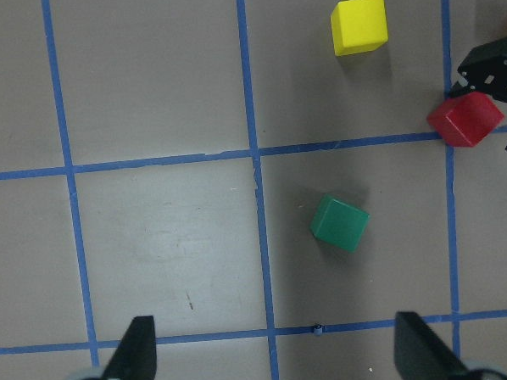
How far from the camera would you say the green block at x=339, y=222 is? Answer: About 18 inches
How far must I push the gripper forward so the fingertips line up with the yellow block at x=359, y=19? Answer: About 12 inches
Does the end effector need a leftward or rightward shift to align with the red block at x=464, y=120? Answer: Right
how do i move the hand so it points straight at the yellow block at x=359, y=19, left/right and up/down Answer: Right: 4 inches, up: 8 inches
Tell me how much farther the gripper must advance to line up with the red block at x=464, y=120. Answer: About 11 inches
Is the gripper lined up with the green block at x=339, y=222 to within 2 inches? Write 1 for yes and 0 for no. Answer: 0
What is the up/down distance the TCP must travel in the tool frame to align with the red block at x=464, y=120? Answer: Up: 4 inches
